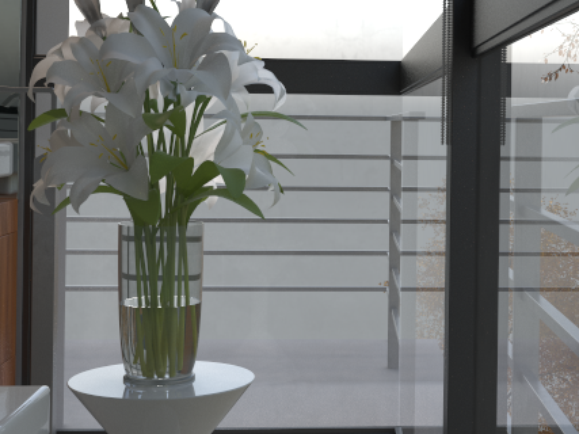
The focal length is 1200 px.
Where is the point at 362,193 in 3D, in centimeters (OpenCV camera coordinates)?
(34, -11, 560)

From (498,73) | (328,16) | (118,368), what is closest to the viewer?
(118,368)

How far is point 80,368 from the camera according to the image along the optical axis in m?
8.18

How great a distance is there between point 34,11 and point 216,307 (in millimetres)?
2463

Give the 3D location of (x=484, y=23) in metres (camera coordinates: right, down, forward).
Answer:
(0.20, -0.20, 1.20)

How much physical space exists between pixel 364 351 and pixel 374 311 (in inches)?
133

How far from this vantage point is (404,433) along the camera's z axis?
171 inches

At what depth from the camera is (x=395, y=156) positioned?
29.1 feet

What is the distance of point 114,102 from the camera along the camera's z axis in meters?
1.90

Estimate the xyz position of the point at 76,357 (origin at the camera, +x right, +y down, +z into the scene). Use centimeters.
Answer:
(-138, 91, 829)

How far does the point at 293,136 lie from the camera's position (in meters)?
5.62

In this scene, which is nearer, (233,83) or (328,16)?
(233,83)

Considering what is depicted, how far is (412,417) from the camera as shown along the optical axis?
4046mm

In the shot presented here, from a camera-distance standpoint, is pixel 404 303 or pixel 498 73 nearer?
pixel 498 73

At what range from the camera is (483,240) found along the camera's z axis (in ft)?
8.45

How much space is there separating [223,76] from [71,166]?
294 mm

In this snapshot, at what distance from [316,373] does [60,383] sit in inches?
76.6

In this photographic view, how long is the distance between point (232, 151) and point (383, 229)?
3544 millimetres

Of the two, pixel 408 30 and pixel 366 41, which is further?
pixel 366 41

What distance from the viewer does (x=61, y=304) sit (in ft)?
24.7

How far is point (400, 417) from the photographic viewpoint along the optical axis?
4618 millimetres

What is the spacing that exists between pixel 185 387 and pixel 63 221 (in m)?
5.78

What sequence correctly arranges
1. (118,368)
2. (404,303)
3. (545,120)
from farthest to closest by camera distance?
(404,303) > (118,368) > (545,120)
